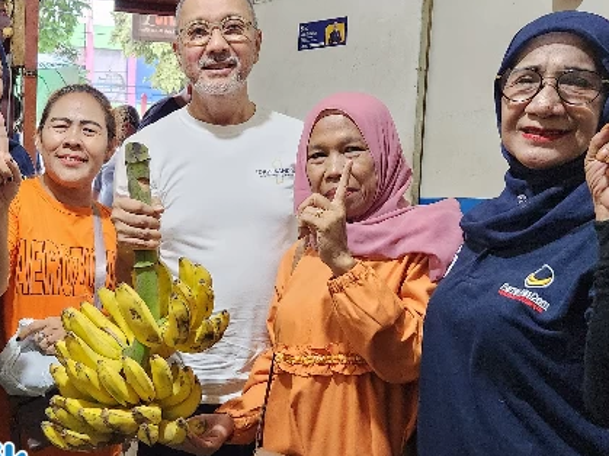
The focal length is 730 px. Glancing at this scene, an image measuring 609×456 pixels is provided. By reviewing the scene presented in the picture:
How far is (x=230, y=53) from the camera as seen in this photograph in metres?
1.87

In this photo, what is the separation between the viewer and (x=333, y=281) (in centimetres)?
133

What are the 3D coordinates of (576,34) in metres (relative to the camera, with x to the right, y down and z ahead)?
(0.44, -0.31, 1.22)

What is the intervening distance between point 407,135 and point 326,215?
2394 mm

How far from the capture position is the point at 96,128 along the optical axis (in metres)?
1.97

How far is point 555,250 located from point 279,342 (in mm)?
611

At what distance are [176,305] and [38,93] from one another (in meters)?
4.26

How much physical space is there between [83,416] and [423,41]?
2815mm

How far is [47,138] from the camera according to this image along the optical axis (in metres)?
1.94

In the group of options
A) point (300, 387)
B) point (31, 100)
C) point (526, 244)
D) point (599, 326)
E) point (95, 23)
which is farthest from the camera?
point (95, 23)

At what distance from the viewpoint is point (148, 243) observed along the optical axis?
1.31 m

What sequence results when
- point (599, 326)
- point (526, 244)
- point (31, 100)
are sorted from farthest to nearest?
point (31, 100) → point (526, 244) → point (599, 326)

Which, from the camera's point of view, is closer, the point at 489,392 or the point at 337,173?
the point at 489,392

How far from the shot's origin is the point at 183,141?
1.85 metres

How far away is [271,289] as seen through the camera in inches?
70.3

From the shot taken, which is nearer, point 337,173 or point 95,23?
point 337,173

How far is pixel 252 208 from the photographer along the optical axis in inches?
70.5

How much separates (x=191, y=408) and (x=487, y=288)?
0.63 metres

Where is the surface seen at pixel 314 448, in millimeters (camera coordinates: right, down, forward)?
(20, 440, 1463)

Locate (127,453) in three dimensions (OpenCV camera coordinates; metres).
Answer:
(-0.86, 1.10, 3.51)

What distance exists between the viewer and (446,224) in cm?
148

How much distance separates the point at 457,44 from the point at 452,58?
0.07 metres

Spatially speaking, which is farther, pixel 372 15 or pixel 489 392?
pixel 372 15
